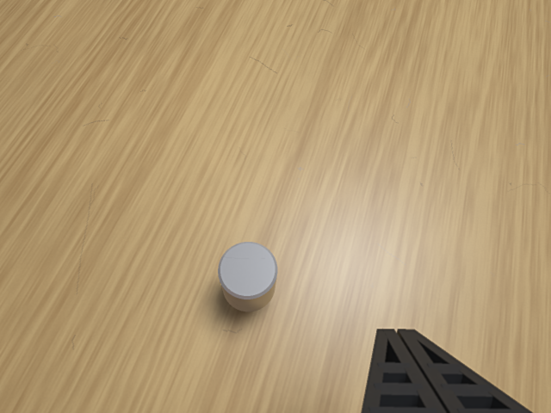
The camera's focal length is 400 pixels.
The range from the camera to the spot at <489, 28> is 26.0 centimeters.
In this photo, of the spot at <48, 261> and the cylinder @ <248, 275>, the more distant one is the spot at <48, 261>.
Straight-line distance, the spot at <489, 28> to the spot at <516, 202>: 12.7 centimeters.
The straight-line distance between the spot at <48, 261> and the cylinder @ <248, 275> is 9.5 centimeters.
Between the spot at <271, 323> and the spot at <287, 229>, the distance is 4.4 centimeters.
